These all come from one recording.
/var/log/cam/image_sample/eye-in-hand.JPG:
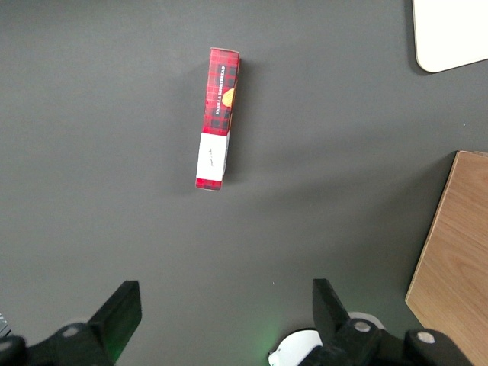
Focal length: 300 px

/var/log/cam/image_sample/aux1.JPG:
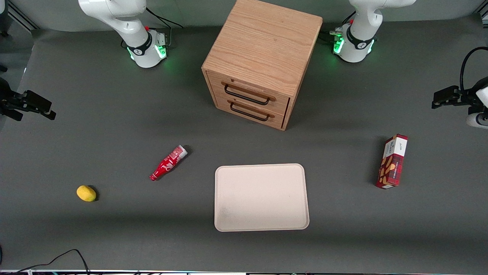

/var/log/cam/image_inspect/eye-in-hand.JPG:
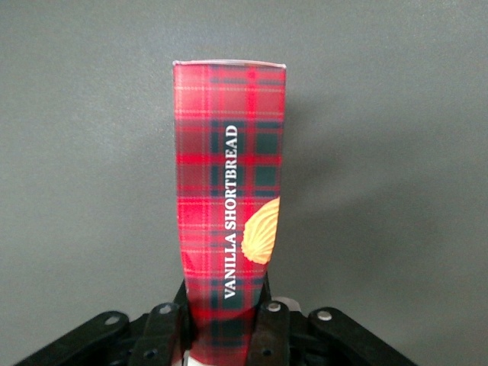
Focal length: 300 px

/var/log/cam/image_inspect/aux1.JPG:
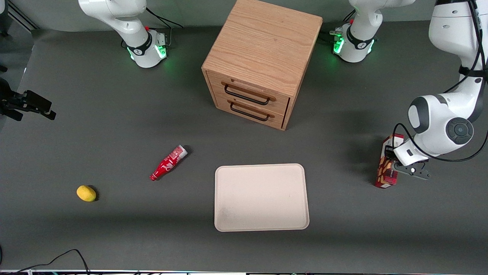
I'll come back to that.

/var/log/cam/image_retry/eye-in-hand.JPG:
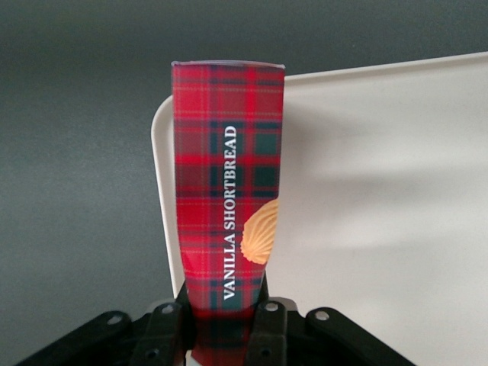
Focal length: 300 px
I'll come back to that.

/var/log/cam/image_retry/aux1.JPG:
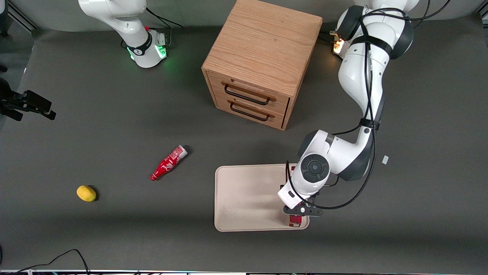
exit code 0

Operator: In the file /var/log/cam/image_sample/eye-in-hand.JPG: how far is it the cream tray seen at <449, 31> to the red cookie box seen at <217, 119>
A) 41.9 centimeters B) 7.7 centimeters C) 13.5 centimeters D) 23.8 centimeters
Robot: A
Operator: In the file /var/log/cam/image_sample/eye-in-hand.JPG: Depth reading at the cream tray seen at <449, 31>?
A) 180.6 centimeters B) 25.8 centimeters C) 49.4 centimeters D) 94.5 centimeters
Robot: C
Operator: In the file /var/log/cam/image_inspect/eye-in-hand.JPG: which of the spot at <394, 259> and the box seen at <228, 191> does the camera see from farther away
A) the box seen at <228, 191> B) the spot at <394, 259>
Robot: B
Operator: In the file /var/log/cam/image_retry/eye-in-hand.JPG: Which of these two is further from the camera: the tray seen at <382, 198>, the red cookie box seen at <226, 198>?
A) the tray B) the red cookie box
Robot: A
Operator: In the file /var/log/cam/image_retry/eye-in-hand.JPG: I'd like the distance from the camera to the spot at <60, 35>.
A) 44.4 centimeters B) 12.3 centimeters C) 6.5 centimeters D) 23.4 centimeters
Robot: D
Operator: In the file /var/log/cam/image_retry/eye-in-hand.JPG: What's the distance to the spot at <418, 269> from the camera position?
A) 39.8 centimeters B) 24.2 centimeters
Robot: B
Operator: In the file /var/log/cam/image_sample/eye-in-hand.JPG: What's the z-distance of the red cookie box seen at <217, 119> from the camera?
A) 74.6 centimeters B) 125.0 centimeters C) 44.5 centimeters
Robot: C
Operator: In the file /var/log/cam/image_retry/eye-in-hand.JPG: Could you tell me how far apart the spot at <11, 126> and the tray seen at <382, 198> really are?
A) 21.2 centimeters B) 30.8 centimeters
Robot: B
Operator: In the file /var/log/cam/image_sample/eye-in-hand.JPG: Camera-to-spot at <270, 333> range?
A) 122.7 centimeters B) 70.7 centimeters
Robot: B
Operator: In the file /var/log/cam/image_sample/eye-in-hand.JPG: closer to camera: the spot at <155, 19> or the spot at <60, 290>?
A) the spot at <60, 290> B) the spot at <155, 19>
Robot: B
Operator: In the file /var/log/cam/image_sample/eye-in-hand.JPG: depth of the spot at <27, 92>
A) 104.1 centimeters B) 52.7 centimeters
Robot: B
